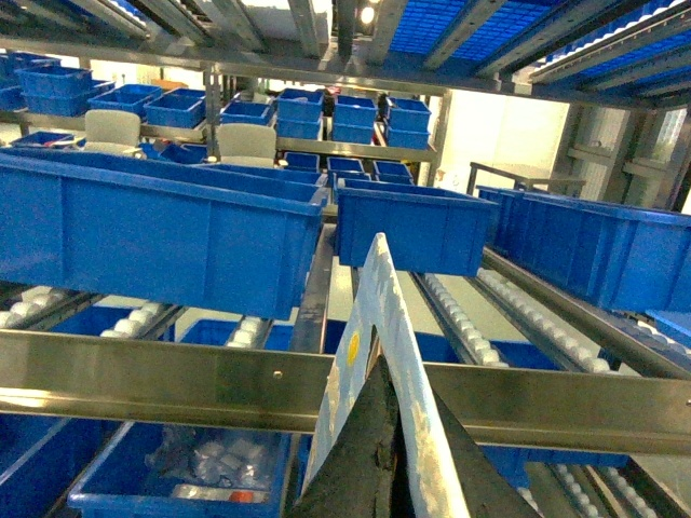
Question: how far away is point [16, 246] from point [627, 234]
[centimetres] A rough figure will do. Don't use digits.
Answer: ninety-two centimetres

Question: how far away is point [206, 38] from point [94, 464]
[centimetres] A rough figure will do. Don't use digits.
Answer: one hundred centimetres

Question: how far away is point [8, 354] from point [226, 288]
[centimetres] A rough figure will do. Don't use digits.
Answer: twenty-five centimetres

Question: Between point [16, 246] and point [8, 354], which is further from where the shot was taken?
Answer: point [16, 246]

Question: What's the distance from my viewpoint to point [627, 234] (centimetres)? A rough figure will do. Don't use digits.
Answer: seventy-one centimetres

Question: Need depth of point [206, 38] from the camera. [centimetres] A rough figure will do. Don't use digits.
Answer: one hundred nine centimetres

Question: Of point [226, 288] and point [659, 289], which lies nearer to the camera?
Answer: point [226, 288]

